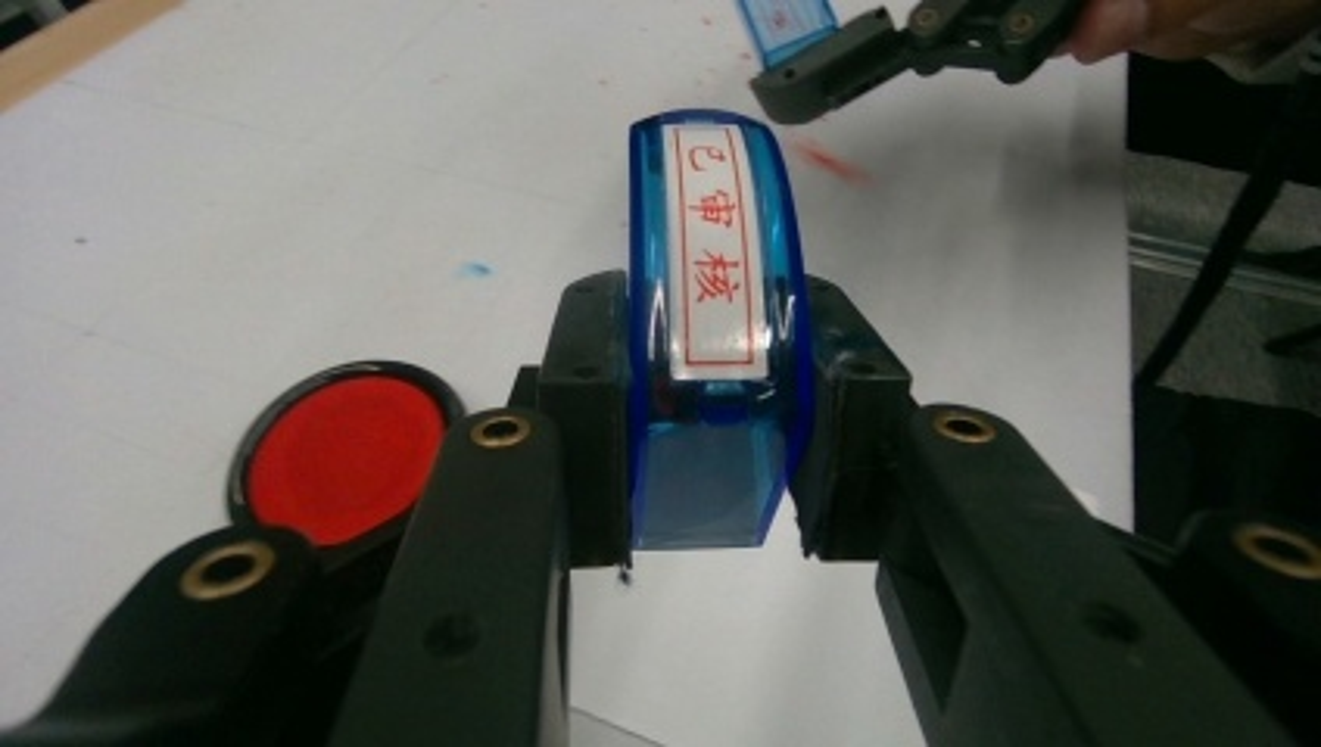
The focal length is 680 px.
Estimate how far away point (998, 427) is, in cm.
7.8
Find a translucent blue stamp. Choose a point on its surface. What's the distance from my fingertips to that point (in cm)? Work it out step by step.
Where the fingertips would meet: at (690, 345), depth ≈ 10.8 cm
Translucent blue stamp: at (718, 297), depth ≈ 9.2 cm
Forward = object depth - fingertip depth = 9.2 - 10.8 = -1.6 cm
Right of the fingertips ≈ 0.3 cm
Down from the fingertips ≈ -0.6 cm
Distance = √(forward² + right² + down²) = √((-1.6)² + 0.3² + (-0.6)²) = 1.7 cm
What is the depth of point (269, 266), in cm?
25.8
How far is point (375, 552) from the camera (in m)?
0.072
